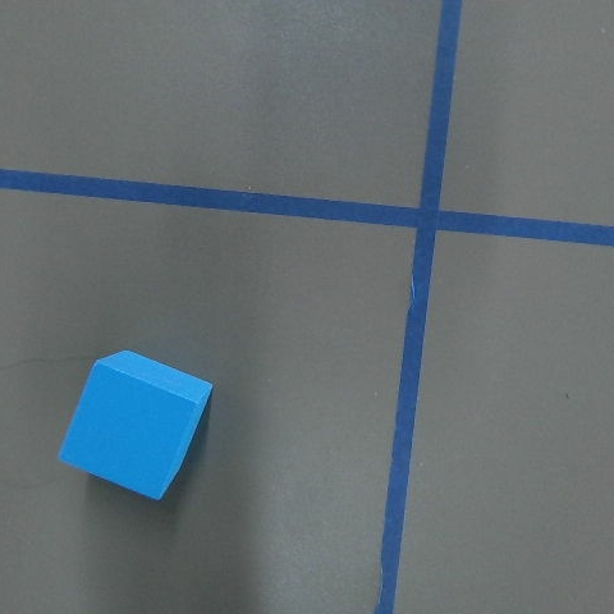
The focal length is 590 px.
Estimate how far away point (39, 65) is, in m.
0.312
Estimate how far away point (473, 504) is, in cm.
31.7
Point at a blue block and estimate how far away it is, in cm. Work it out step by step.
Pixel: (141, 408)
Endpoints: (80, 400), (188, 443)
Size in pixels = √((188 - 80)² + (443 - 400)²) = 116 px
Physical size ≈ 5.2 cm
Distance from the camera = focal length · physical size / size in pixels = 590 · 5.2 / 116 = 26.4 cm
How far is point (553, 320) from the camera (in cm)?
31.2
